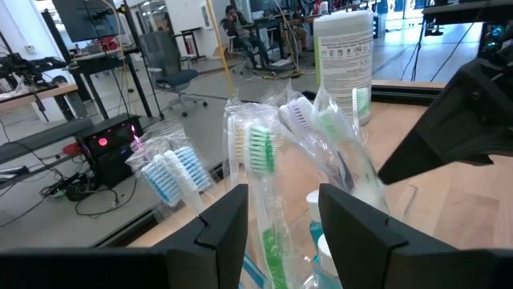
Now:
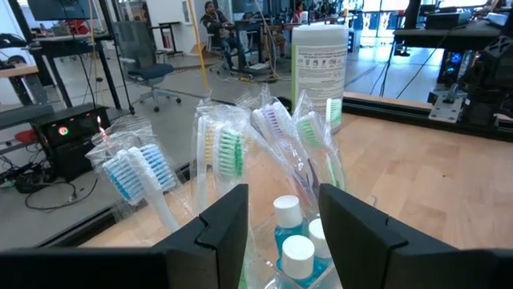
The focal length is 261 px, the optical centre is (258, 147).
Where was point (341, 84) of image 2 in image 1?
[369, 72]
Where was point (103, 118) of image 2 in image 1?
[137, 127]
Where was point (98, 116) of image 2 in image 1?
[132, 125]
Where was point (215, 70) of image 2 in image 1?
[238, 70]
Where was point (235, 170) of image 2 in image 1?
[267, 167]
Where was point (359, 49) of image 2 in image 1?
[385, 33]
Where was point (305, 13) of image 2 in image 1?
[325, 3]
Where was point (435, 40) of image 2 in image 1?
[471, 14]
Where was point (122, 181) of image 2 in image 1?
[160, 184]
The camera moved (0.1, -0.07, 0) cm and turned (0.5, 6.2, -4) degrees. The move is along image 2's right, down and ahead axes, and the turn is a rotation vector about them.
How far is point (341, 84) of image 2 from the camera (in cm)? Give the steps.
Match in image 1: (369, 72)
Lens distortion: small
Corrected for the turn = (369, 72) rotated by (-0.5, -6.2, 4) degrees = (341, 84)
Shift in x = 341 − 341 = 0 px, too small to triangulate
Estimated depth ≈ 51.7 cm
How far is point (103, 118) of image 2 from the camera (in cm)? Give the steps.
Match in image 1: (137, 127)
Lens distortion: small
Corrected for the turn = (137, 127) rotated by (-0.5, -6.2, 4) degrees = (103, 118)
Shift in x = 103 − 103 = 0 px, too small to triangulate
Estimated depth ≈ 217.4 cm
